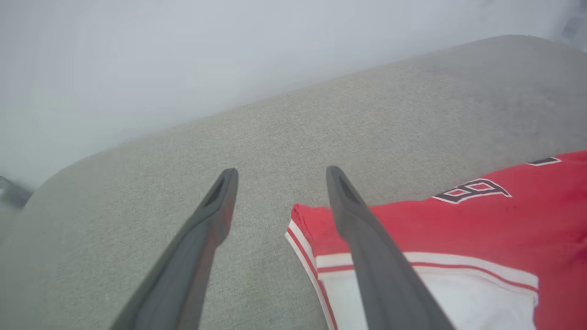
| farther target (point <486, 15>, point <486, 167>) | point <486, 15> |
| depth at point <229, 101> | 59 centimetres |
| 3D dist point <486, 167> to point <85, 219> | 50 centimetres |
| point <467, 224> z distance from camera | 20 centimetres |
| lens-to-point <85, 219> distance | 28 centimetres |
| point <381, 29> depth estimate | 57 centimetres |
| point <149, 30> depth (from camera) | 43 centimetres |
